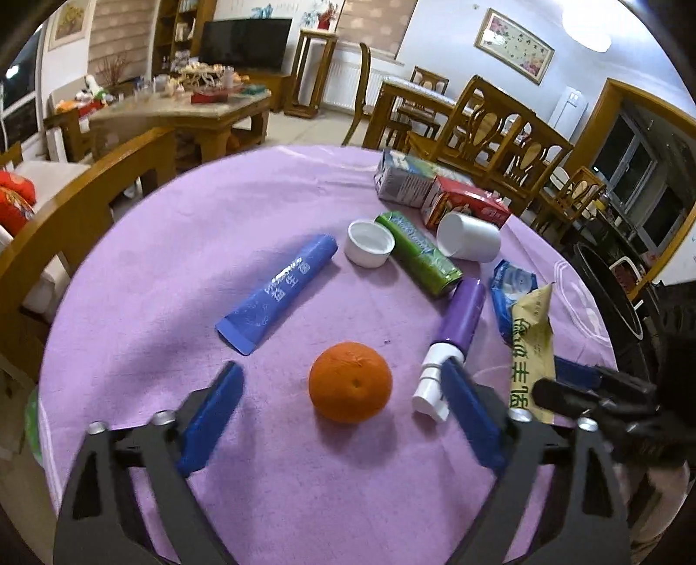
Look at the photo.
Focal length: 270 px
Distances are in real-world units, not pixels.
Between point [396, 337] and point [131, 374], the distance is 146 mm.
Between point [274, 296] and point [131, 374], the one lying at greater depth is point [274, 296].
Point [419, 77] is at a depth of 2246 mm.
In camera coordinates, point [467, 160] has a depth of 1304 mm.
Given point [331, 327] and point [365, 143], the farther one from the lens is point [365, 143].
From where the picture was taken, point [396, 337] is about 151 mm away.
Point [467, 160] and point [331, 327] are 1575 mm apart.
